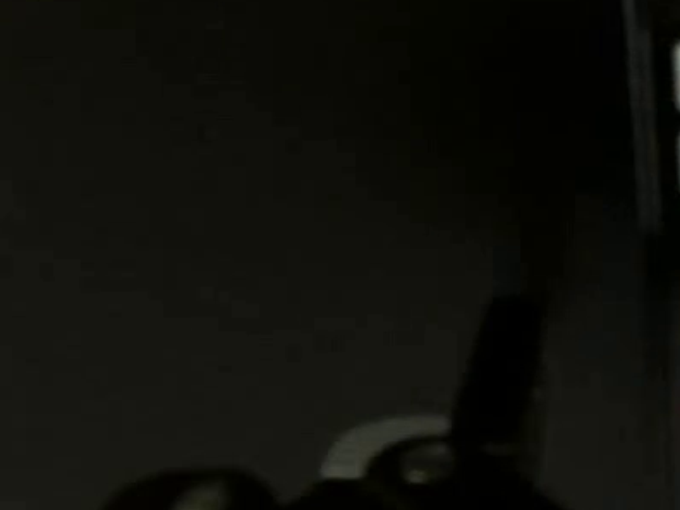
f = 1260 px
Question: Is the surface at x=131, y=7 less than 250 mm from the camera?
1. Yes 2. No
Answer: 1

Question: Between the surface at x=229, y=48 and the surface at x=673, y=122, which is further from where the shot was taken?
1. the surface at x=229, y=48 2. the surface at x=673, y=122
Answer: 1

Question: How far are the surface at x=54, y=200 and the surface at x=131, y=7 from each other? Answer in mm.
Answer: 29 mm.

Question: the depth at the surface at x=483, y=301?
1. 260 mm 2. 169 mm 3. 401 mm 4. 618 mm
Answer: 2

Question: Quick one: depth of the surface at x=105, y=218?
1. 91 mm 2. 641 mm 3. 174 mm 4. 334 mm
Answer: 3

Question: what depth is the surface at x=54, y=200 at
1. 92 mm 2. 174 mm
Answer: 2

